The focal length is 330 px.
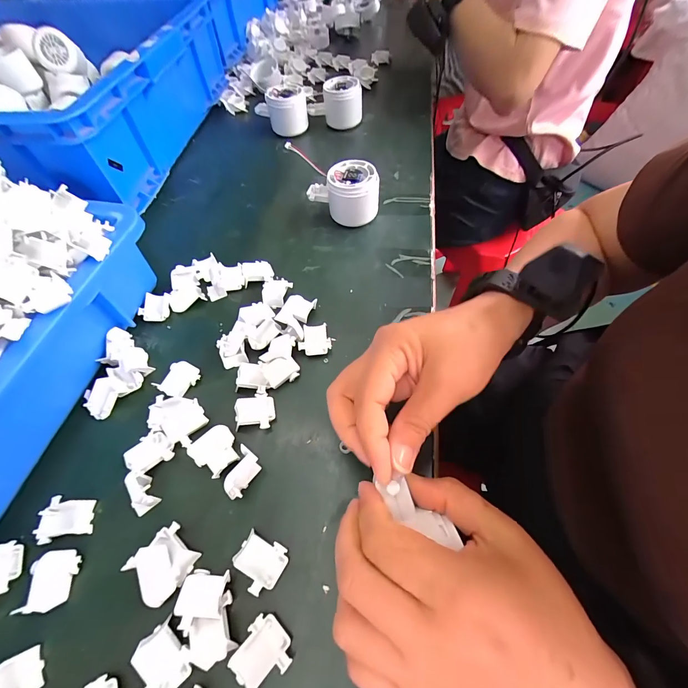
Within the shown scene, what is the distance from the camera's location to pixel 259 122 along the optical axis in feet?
1.73

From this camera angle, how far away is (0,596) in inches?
8.23

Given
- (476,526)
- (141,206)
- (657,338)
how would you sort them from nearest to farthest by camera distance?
1. (476,526)
2. (657,338)
3. (141,206)

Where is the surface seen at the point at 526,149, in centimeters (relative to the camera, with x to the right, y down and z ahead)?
(35.0, -37.4, 62.5)

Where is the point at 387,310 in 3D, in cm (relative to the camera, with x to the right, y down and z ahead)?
(4.3, -3.4, 32.5)

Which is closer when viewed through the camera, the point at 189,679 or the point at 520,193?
the point at 189,679

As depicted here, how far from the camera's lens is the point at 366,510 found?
17.4 cm

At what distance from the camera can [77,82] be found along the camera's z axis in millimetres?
529

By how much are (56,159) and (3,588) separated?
384mm

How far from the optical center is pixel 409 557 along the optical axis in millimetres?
146

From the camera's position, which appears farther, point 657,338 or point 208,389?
point 208,389

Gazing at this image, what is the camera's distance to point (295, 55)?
0.62m

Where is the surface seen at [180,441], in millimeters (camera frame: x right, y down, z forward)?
(-130, 78, 258)

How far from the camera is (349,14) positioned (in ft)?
2.35

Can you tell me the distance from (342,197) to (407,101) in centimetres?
51.2

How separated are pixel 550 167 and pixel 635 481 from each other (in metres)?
0.67

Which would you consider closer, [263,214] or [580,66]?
[263,214]

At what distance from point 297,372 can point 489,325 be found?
0.16 metres

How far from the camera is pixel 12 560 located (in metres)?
0.22

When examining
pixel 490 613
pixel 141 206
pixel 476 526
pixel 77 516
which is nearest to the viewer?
pixel 490 613

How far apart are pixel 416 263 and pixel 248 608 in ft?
1.07

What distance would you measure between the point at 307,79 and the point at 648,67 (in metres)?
2.02

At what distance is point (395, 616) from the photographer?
0.464 ft
